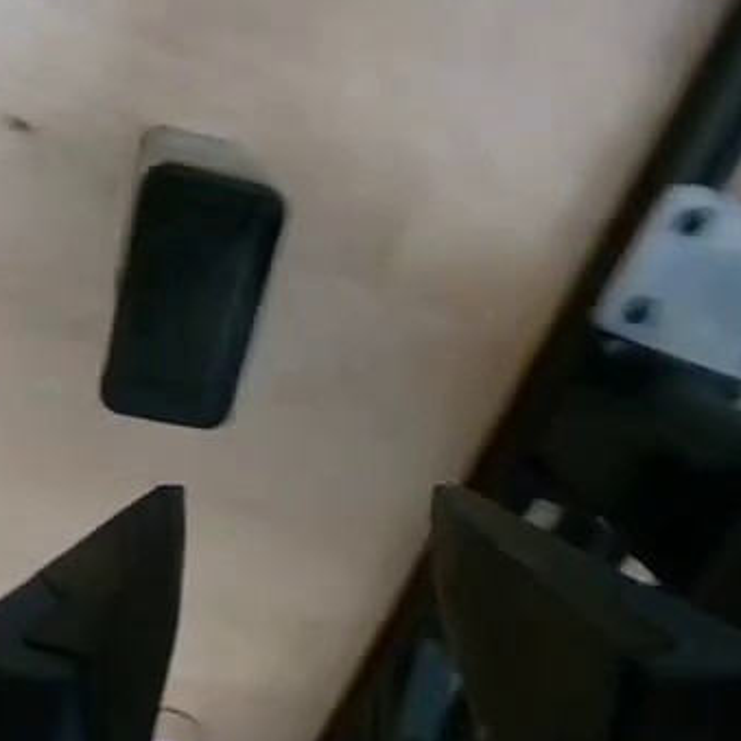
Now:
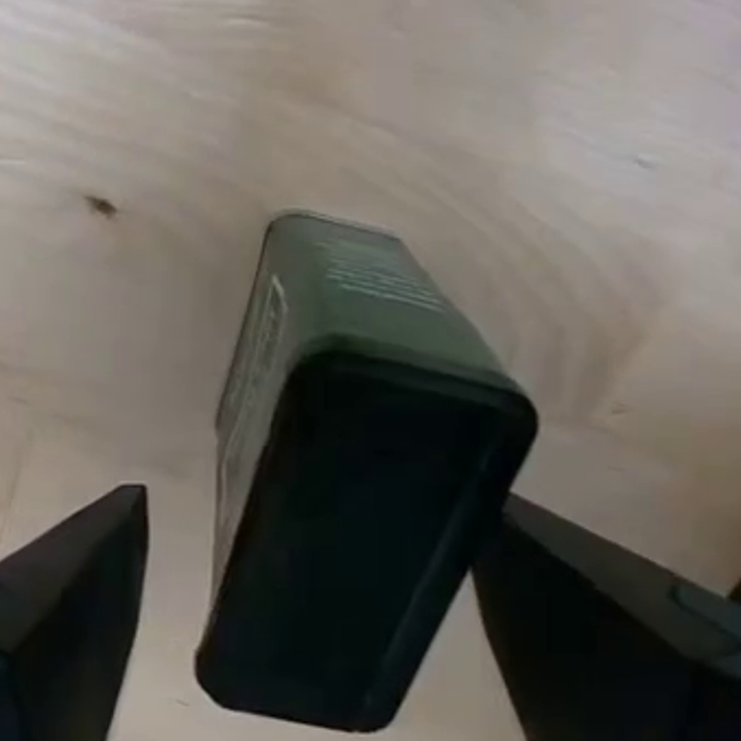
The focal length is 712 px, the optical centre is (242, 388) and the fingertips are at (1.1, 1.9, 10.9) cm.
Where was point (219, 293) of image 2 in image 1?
[110, 192]
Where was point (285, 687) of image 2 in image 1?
[152, 395]
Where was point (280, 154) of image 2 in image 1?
[151, 84]
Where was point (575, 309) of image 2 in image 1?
[365, 199]
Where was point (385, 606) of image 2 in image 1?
[208, 332]
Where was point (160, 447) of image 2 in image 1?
[71, 316]
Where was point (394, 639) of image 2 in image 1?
[215, 357]
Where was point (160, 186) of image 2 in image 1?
[65, 110]
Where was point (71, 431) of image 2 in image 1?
[2, 305]
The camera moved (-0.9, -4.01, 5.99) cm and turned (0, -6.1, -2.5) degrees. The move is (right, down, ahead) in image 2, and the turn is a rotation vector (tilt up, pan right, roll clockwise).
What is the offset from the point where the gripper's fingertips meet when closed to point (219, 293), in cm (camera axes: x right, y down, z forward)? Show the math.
Same point in image 1: (110, 192)
Lens distortion: small
Corrected for the turn = (110, 192) rotated by (0, 6.1, 2.5) degrees = (196, 191)
Shift in y = 191 - 293 = -102 px
Pixels from centre = 191 - 388 = -197 px
Depth = (focal length * move down - pixels from centre * move ahead) / shift = (712 * (-4.01) - (-197) * 5.99) / (-102) = (-2855.12 - (-1180.03)) / (-102) = -1675.09 / (-102) = 16.4 cm
Right of the camera = (x - centre x) * depth / focal length = (219 - 242) * 16.4 / 712 = -0.5 cm
Down from the camera = (y - centre y) * depth / focal length = (293 - 388) * 16.4 / 712 = -2.2 cm
From the fingertips = (right, down, depth) - fingertips = (-0.5, -2.2, 16.4) - (1.1, 1.9, 10.9) = (-1.6, -4.1, 5.5) cm
Between the fingers? no
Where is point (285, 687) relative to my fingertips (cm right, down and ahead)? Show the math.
Same point in image 1: (152, 395)
Lens distortion: small
Corrected for the turn = (152, 395) rotated by (0, 6.1, 2.5) degrees = (228, 393)
Shift in y = 393 - 687 = -294 px
Pixels from centre = 393 - 388 = 5 px
Depth = (focal length * move down - pixels from centre * move ahead) / shift = (712 * (-4.01) - 5 * 5.99) / (-294) = (-2855.12 - 29.95) / (-294) = -2885.07 / (-294) = 9.8 cm
Right of the camera = (x - centre x) * depth / focal length = (285 - 242) * 9.8 / 712 = 0.6 cm
Down from the camera = (y - centre y) * depth / focal length = (687 - 388) * 9.8 / 712 = 4.1 cm
From the fingertips = (right, down, depth) - fingertips = (0.6, 4.1, 9.8) - (1.1, 1.9, 10.9) = (-0.5, 2.2, -1.1) cm
Between the fingers? maybe
